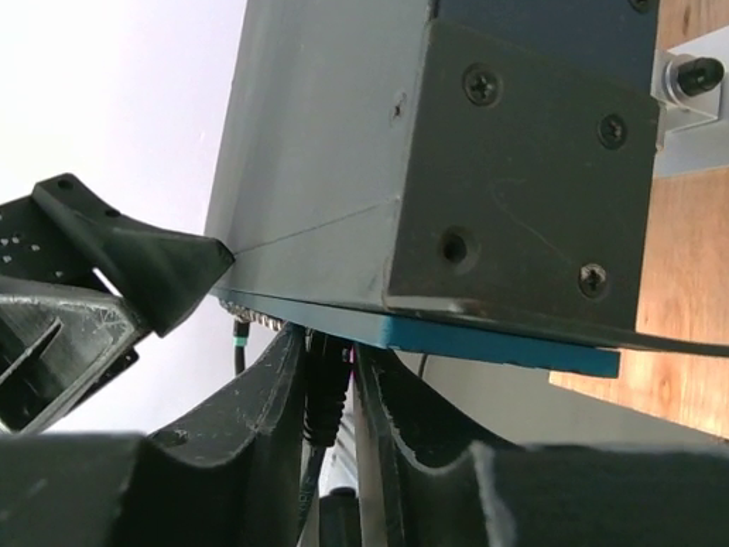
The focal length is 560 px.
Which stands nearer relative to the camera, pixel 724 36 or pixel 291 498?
pixel 291 498

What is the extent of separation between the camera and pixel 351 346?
133mm

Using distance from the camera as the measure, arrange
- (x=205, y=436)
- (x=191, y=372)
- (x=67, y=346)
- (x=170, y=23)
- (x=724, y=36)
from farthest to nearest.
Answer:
(x=191, y=372)
(x=170, y=23)
(x=724, y=36)
(x=67, y=346)
(x=205, y=436)

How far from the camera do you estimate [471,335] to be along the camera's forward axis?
8.1 cm

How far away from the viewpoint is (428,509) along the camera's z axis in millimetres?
46

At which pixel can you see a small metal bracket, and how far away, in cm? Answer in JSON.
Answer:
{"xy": [728, 92], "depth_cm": 37.0}

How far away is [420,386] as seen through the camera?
0.319 feet

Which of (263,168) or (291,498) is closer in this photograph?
(291,498)

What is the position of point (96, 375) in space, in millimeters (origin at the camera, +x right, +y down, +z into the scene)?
(-102, 39, 207)

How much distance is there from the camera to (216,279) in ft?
0.791

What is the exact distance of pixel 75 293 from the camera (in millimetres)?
197

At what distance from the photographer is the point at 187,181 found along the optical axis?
819 millimetres

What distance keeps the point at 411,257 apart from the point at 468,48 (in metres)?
0.031

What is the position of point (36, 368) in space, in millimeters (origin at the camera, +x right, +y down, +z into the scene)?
(-131, 38, 215)

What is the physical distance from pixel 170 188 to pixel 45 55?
243 mm

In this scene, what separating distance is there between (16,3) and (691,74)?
805 millimetres

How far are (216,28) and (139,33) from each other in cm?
11.2

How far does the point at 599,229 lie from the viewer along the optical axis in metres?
0.086
